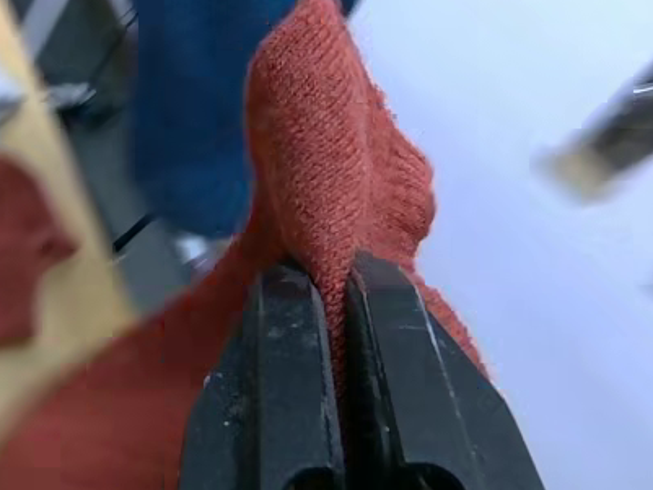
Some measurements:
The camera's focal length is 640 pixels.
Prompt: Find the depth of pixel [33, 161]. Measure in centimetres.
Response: About 29.9cm from the camera.

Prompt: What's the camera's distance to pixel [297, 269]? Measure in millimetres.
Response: Around 87mm.

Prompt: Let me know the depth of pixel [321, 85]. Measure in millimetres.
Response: The camera is 97mm from pixel [321, 85].

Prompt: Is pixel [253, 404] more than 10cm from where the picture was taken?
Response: no

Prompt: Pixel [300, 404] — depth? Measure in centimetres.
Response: Estimated at 6.5cm.

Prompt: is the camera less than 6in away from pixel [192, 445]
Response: yes

